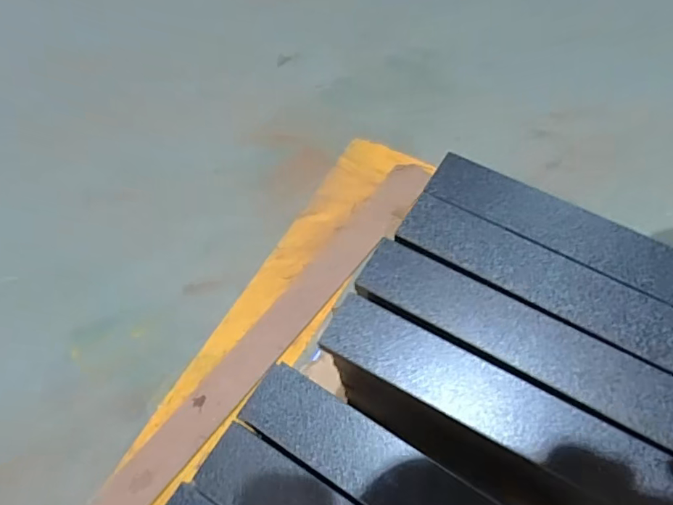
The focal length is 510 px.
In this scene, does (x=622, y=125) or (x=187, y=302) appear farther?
(x=622, y=125)

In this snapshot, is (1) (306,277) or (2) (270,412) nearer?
(2) (270,412)

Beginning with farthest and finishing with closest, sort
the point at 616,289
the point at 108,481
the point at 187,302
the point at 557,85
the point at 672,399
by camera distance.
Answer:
the point at 557,85
the point at 187,302
the point at 108,481
the point at 616,289
the point at 672,399

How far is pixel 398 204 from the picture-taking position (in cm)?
76.3

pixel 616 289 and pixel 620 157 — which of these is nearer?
pixel 616 289

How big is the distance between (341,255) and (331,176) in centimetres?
13.4

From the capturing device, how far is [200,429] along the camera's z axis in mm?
611

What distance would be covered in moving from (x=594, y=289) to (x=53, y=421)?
618 millimetres

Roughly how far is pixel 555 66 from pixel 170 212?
1.476 metres

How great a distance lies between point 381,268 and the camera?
33.0 cm

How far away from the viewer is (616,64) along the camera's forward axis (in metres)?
1.679

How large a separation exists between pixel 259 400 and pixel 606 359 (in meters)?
0.205

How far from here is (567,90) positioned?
1811 millimetres

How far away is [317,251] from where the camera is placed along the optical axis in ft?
2.378

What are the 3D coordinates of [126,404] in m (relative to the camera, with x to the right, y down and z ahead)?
(-0.261, 0.190, 0.630)

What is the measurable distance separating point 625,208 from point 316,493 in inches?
26.24

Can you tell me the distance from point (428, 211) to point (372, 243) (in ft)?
1.232

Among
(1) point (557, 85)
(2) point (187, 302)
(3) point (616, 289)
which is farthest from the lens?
(1) point (557, 85)

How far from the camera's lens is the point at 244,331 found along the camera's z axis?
26.65 inches

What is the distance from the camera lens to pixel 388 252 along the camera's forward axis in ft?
1.094

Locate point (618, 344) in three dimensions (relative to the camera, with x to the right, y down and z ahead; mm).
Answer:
(167, 55, 296)

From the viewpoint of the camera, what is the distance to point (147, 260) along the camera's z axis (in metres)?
0.775

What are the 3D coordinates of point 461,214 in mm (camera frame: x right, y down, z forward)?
(85, -25, 348)
